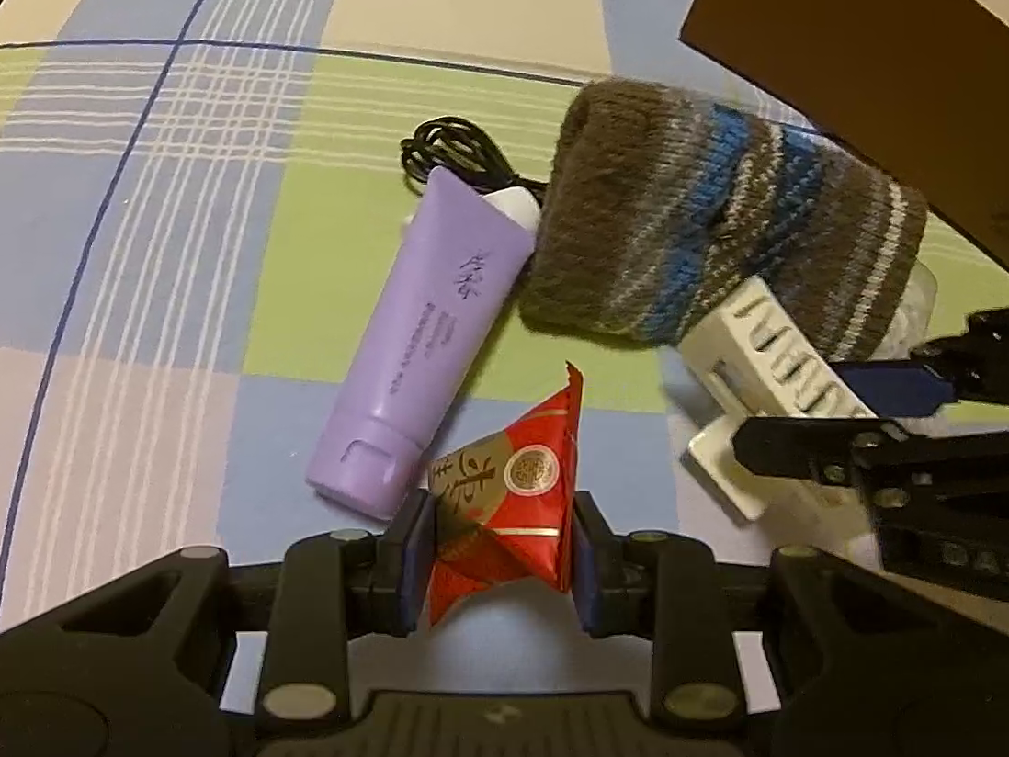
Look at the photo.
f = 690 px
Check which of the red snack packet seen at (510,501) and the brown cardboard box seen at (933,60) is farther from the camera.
The brown cardboard box is further away.
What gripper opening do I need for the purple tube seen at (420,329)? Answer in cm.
I'd say 3.4 cm.
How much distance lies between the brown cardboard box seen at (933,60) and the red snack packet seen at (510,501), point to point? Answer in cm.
Straight line: 30.7 cm.
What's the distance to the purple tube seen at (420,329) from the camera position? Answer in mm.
Looks like 203 mm.
